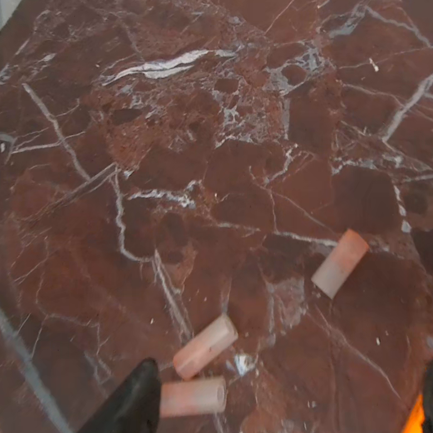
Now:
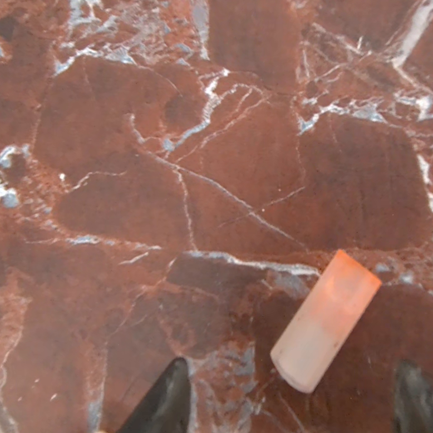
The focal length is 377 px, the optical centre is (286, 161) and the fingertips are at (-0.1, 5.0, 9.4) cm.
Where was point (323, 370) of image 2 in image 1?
[336, 287]
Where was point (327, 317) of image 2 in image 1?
[339, 260]
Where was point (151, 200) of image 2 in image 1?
[257, 207]
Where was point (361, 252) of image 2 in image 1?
[361, 233]
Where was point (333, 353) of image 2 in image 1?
[343, 279]
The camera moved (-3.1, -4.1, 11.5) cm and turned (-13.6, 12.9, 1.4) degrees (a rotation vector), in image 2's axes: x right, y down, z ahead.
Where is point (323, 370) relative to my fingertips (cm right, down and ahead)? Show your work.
In image 1: (336, 287)
Lens distortion: small
With the camera's turn undone = (336, 287) rotated by (13.6, -12.9, -1.4) degrees = (252, 192)
Parallax in y = 192 − 370 = -178 px
Pixels from centre = 192 − 161 = 31 px
Depth = (focal length × move down − pixels from centre × move ahead) / parallax = (377 × (-4.1) − 31 × 11.5) / (-178) = (-1545.7 − 356.5) / (-178) = -1902.2 / (-178) = 10.7 cm
Right of the camera ≈ 1.0 cm
Down from the camera ≈ 5.6 cm
From the fingertips = (right, down, depth) − fingertips = (1.0, 5.6, 10.7) − (-0.1, 5.0, 9.4) = (1.1, 0.6, 1.3) cm
Would closing now pinch that exact spot? maybe
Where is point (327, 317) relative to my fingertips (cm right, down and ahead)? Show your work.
In image 1: (339, 260)
Lens distortion: small
With the camera's turn undone = (339, 260) rotated by (13.6, -12.9, -1.4) degrees = (254, 167)
Parallax in y = 167 − 317 = -150 px
Pixels from centre = 167 − 161 = 6 px
Depth = (focal length × move down − pixels from centre × move ahead) / parallax = (377 × (-4.1) − 6 × 11.5) / (-150) = (-1545.7 − 69) / (-150) = -1614.7 / (-150) = 10.8 cm
Right of the camera ≈ 1.2 cm
Down from the camera ≈ 4.2 cm
From the fingertips = (right, down, depth) − fingertips = (1.2, 4.2, 10.8) − (-0.1, 5.0, 9.4) = (1.3, -0.8, 1.4) cm
Would closing now pinch that exact spot? no
